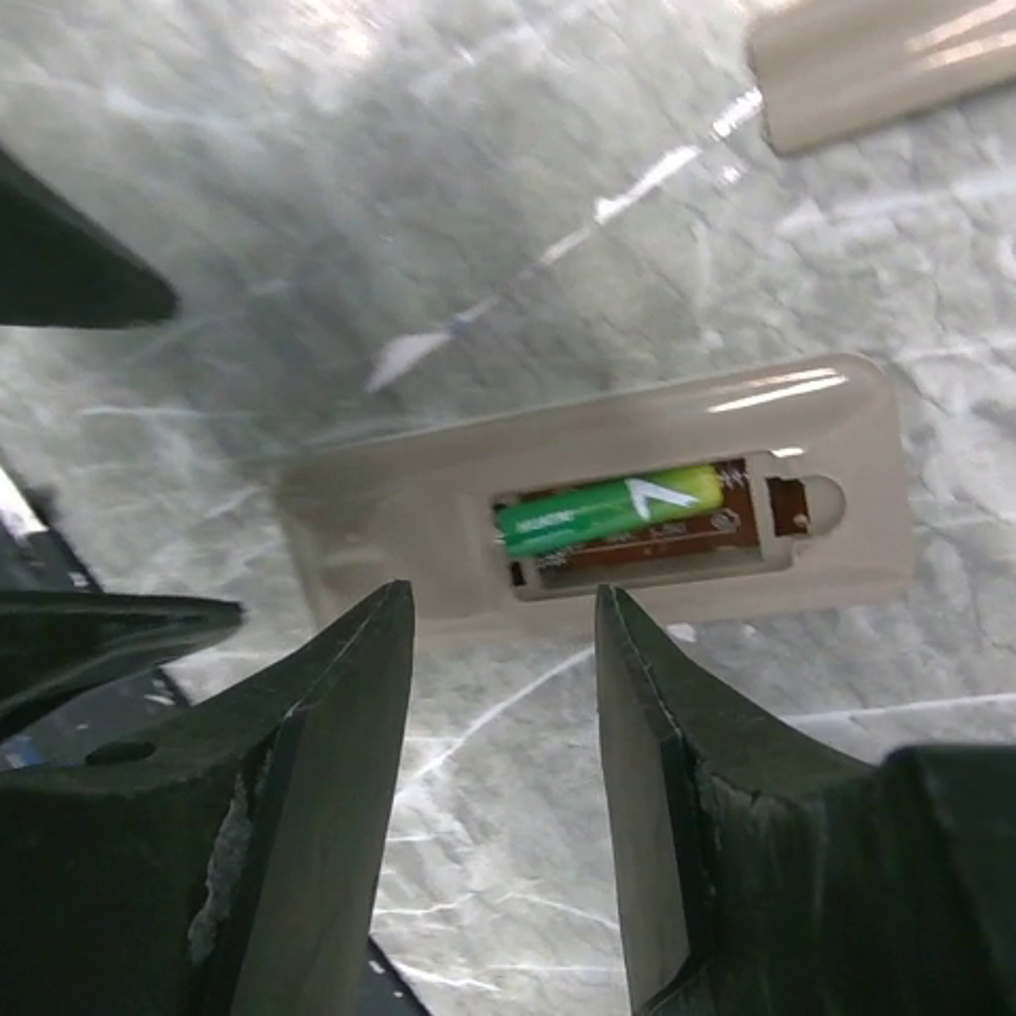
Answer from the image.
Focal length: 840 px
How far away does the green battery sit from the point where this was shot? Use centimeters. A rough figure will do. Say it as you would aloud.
sixteen centimetres

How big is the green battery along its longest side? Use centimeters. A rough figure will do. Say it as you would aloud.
four centimetres

